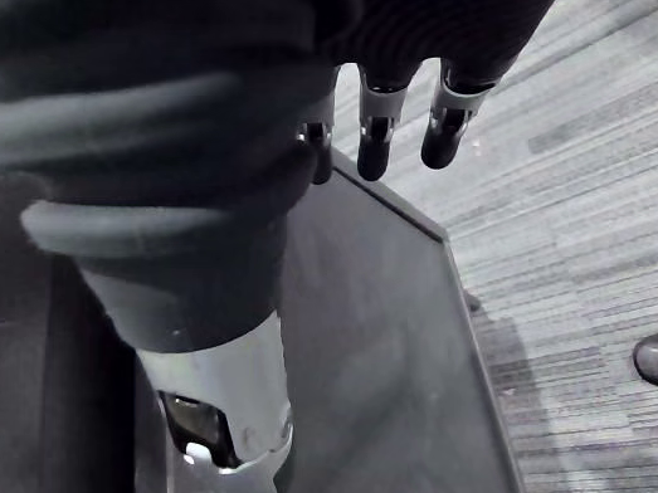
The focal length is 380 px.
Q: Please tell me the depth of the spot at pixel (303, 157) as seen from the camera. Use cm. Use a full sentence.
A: In this image, the depth of the spot at pixel (303, 157) is roughly 6.1 cm.
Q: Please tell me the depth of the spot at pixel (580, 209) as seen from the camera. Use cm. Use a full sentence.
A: In this image, the depth of the spot at pixel (580, 209) is roughly 57.5 cm.
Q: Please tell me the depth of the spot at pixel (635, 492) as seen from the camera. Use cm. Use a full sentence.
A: In this image, the depth of the spot at pixel (635, 492) is roughly 47.5 cm.
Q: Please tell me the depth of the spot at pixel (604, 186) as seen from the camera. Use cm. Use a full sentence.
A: In this image, the depth of the spot at pixel (604, 186) is roughly 56.4 cm.
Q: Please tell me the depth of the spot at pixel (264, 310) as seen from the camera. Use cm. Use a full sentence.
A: In this image, the depth of the spot at pixel (264, 310) is roughly 6.7 cm.
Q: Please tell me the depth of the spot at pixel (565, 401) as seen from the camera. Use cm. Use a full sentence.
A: In this image, the depth of the spot at pixel (565, 401) is roughly 54.0 cm.
